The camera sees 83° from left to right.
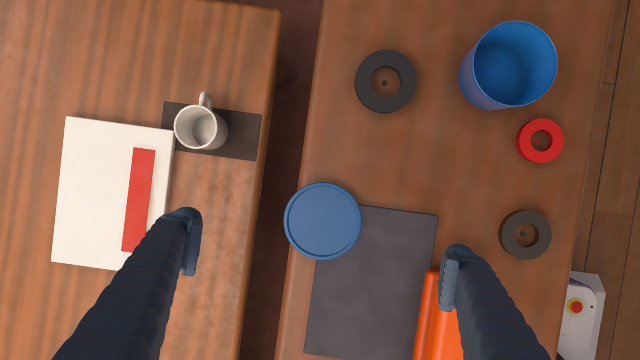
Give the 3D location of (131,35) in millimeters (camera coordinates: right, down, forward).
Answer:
(-436, -334, 840)

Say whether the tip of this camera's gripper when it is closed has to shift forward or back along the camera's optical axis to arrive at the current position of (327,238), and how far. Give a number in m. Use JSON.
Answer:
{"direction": "forward", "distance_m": 0.205}

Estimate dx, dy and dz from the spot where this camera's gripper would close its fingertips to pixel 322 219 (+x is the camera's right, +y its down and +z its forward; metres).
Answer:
(0.003, -0.006, 0.204)

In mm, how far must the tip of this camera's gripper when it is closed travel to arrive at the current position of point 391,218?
227

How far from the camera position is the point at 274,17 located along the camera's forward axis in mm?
835

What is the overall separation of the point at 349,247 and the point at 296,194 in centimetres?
10.3

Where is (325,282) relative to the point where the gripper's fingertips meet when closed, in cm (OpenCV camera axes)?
(0.7, 8.2, 20.9)

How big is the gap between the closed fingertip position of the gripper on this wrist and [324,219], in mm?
205

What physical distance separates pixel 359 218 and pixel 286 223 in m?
0.101

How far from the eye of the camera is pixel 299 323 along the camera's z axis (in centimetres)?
51.4

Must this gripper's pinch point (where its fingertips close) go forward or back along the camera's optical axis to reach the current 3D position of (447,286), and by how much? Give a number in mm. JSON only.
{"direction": "back", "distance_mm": 42}

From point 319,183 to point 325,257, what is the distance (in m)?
0.103

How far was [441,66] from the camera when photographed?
500 mm

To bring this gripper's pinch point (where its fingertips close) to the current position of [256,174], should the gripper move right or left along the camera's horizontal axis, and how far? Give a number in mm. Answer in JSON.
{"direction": "left", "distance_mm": 149}

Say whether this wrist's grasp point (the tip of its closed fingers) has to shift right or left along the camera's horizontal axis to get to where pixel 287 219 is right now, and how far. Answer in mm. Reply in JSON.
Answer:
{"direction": "left", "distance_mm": 45}

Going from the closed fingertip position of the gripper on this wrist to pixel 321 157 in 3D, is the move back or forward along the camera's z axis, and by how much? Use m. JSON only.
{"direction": "forward", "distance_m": 0.209}

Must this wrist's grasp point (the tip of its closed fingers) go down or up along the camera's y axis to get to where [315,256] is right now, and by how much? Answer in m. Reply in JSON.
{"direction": "down", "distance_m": 0.045}

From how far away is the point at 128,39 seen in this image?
2.756ft

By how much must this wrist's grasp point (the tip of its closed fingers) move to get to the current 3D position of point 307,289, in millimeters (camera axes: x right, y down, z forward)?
(-18, 94, 215)

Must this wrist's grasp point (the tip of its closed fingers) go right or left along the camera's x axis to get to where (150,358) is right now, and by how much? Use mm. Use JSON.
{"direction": "left", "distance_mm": 51}
